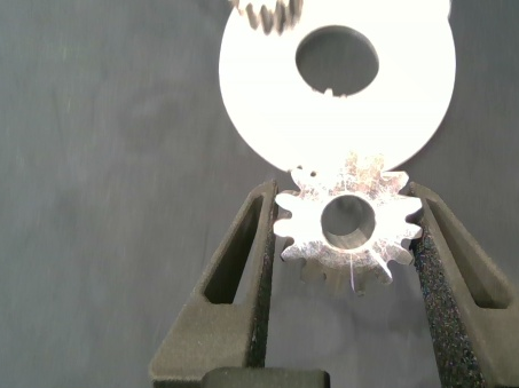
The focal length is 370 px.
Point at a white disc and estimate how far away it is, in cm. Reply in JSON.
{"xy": [301, 126], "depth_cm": 21.6}
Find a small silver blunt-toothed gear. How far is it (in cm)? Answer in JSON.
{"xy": [364, 228], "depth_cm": 10.9}
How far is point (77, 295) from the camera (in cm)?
21.4
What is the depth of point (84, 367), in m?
0.211
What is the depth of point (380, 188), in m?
0.101
